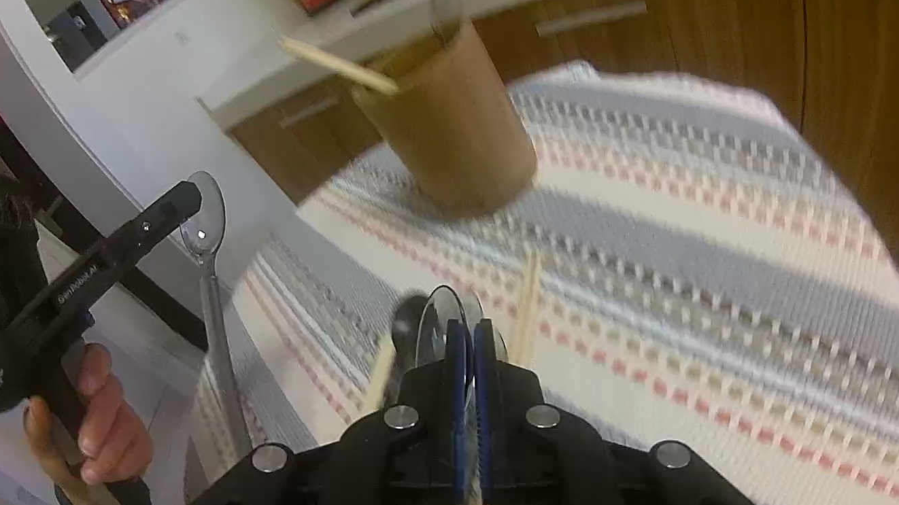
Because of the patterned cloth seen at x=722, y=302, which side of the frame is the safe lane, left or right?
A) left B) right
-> A
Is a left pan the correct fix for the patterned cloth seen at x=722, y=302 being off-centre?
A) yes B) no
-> B
